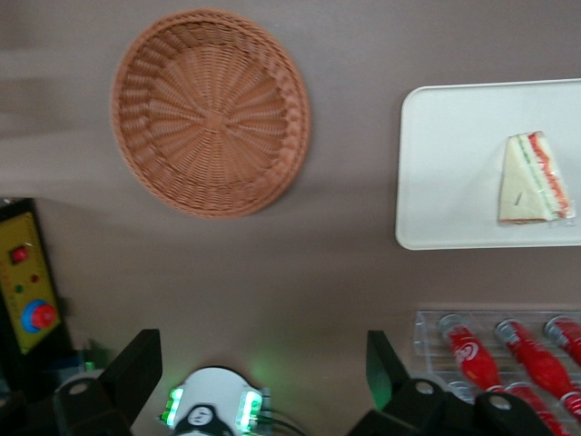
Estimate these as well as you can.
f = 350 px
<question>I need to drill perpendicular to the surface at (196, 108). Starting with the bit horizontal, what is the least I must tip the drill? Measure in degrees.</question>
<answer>86</answer>
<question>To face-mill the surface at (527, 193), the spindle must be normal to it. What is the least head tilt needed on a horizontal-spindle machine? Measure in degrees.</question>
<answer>7</answer>
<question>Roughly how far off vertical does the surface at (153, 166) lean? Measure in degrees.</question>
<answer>37</answer>
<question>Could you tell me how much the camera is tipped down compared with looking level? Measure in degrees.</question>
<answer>71</answer>
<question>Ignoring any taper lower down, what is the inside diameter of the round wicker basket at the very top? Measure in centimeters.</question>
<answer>27.6</answer>
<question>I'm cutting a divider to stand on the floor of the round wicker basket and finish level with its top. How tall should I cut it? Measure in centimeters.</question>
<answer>4.6</answer>
